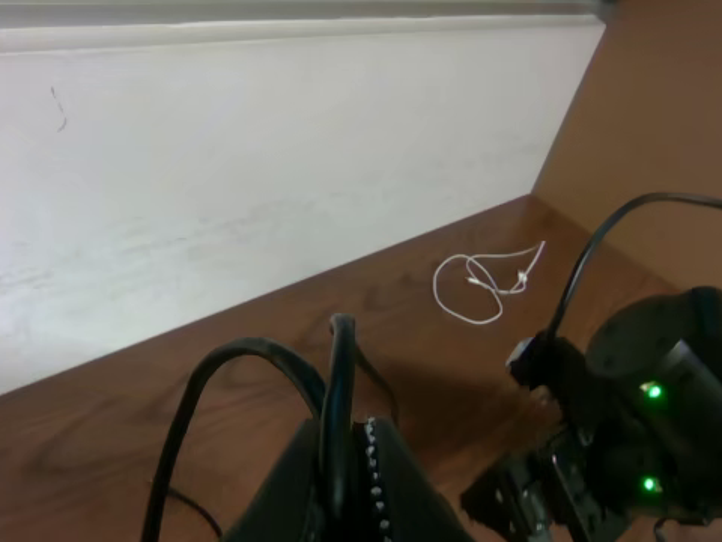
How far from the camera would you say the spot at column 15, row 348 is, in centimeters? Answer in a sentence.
From the viewpoint of this photo, the spot at column 15, row 348 is 49.3 cm away.

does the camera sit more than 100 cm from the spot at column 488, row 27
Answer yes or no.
No.

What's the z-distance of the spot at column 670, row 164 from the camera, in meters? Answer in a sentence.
The camera sees the spot at column 670, row 164 at a depth of 0.876 m.

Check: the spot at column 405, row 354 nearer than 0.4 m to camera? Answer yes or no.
No.

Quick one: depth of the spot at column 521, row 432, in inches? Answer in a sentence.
The z-distance from the camera to the spot at column 521, row 432 is 24.1 in.

